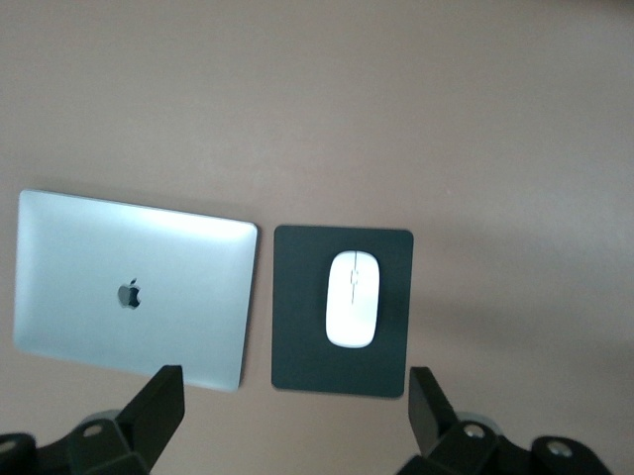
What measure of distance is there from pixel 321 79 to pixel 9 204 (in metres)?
0.421

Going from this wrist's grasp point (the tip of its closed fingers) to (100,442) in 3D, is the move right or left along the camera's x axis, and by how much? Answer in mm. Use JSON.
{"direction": "left", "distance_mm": 47}

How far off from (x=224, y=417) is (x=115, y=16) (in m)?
0.507

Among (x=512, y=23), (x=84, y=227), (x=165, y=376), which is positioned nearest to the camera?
(x=165, y=376)

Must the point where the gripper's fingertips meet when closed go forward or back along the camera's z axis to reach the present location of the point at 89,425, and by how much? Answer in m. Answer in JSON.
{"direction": "back", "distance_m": 0.058}

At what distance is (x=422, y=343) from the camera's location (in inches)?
18.13

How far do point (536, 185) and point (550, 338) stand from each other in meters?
0.181

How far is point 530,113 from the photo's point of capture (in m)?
0.422

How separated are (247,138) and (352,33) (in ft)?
0.548

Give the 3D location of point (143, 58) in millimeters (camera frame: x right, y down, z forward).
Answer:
(-209, -216, 450)

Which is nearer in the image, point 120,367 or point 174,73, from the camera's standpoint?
point 174,73

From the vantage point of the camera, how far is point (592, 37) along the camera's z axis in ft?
1.344

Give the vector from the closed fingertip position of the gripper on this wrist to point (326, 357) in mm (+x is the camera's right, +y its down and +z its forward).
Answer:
(18, 80, 307)

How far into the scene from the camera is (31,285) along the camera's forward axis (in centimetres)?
48.8

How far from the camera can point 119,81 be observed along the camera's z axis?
455 mm

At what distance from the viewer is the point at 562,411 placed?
456 mm

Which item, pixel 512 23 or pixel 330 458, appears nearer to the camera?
pixel 512 23

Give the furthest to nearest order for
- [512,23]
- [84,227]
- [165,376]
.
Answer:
[84,227], [512,23], [165,376]

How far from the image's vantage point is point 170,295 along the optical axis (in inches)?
18.54

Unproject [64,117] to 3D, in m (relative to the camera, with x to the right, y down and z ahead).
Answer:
(-0.312, -0.152, 0.464)

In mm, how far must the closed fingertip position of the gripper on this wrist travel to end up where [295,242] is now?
301

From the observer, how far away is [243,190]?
457 mm

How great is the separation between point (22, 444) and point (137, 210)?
405 mm

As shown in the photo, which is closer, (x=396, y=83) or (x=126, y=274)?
(x=396, y=83)

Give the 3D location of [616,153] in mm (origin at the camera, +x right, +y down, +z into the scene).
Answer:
(327, -97, 420)

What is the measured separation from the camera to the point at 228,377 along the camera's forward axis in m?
0.477

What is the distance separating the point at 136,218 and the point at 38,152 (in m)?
0.150
